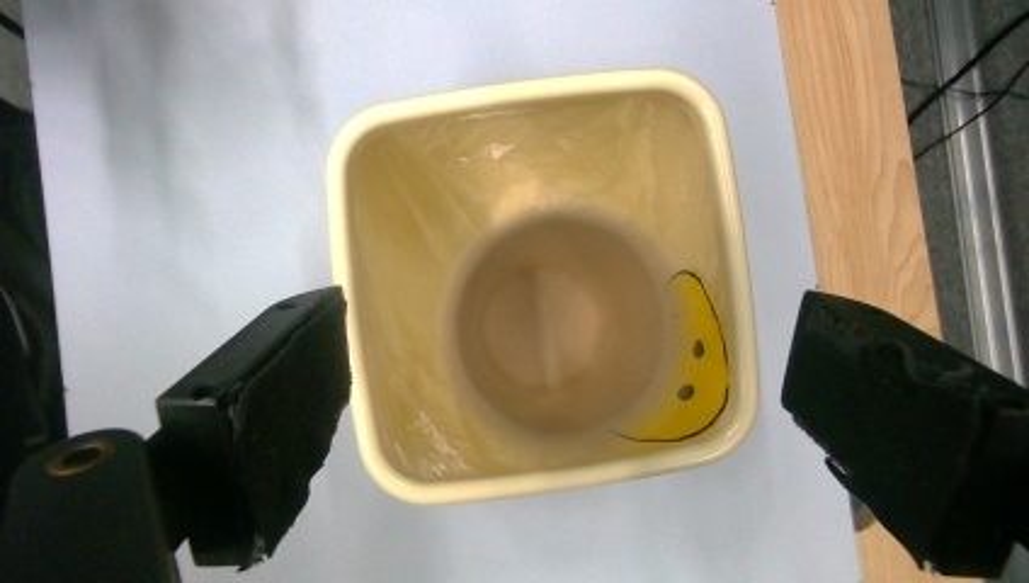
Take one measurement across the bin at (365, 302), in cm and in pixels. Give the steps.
Real span ≈ 15.5 cm
Edge pixels: (515, 82), (570, 484)
Apparent span = √((570 − 515)² + (484 − 82)²) = 406 px
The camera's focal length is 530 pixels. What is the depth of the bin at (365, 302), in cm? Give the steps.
Depth = focal length × real span / apparent span = 530 × 15.5 / 406 = 20.2 cm
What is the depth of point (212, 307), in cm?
34.1
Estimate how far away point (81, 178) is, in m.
0.34
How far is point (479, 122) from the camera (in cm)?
21.6
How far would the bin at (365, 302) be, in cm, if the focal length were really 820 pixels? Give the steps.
Depth = focal length × real span / apparent span = 820 × 15.5 / 406 = 31.3 cm
